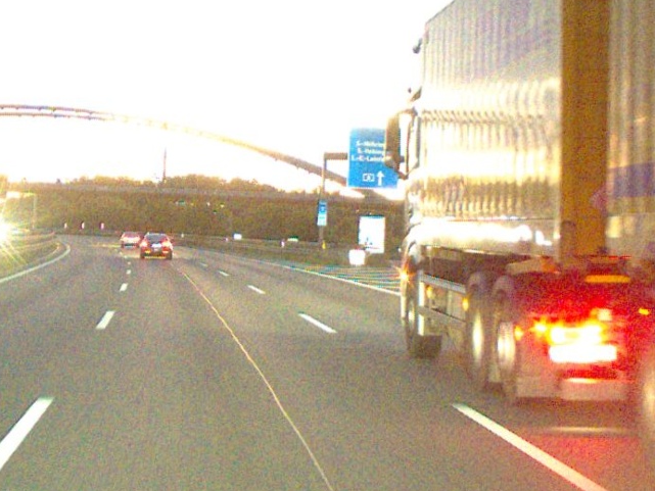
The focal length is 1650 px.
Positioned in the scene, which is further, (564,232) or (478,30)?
(478,30)

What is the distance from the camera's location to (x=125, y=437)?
12.3m

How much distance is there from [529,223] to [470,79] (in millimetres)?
3189

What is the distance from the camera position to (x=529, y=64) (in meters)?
14.2

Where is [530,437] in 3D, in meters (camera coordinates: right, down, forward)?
(1.54, 1.39, 12.65)

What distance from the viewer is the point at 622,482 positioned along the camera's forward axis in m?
10.4

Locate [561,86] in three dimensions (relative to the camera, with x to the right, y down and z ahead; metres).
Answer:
(1.85, -1.21, 13.16)

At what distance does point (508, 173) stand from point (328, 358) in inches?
226

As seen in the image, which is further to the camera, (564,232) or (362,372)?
(362,372)

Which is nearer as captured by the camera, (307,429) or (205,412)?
(307,429)

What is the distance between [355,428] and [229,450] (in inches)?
65.2

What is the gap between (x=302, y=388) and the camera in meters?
16.4

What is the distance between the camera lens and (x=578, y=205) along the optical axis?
12439mm

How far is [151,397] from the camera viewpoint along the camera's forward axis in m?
15.3

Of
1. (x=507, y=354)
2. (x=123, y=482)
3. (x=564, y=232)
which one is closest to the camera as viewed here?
(x=123, y=482)

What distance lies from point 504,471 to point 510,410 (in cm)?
376

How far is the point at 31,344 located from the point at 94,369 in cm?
405

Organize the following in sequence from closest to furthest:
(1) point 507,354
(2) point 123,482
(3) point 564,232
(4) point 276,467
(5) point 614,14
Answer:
(2) point 123,482 → (4) point 276,467 → (5) point 614,14 → (3) point 564,232 → (1) point 507,354

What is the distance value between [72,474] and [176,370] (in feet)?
26.7

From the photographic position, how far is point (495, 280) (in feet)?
52.7

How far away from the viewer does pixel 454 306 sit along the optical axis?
19.1m

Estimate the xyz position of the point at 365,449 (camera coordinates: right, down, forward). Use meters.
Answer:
(0.27, 1.39, 11.80)

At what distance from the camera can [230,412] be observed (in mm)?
14217
